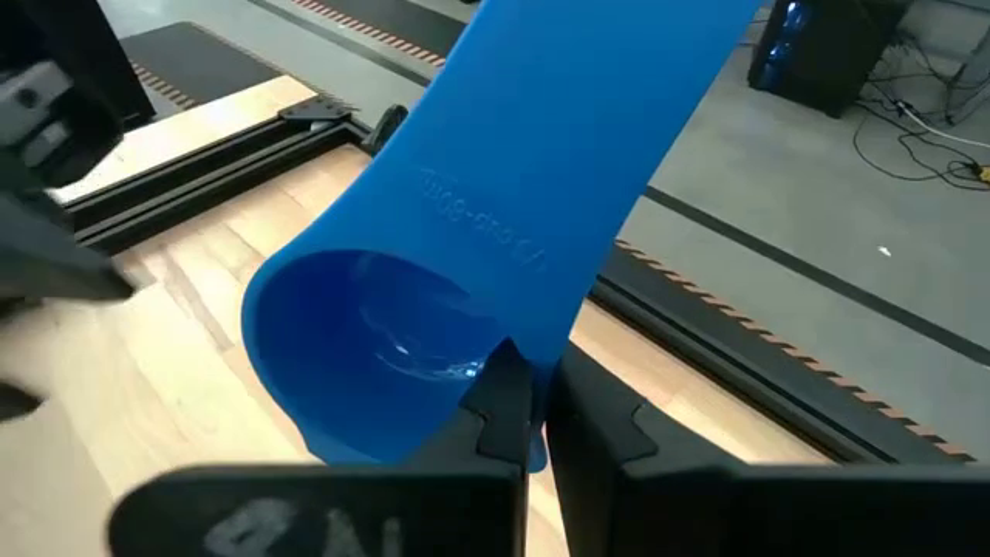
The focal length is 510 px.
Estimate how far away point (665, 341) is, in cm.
38.5
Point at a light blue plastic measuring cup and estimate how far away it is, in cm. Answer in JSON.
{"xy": [444, 262], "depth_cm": 9.3}
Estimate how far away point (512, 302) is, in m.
0.09
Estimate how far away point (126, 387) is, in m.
0.35
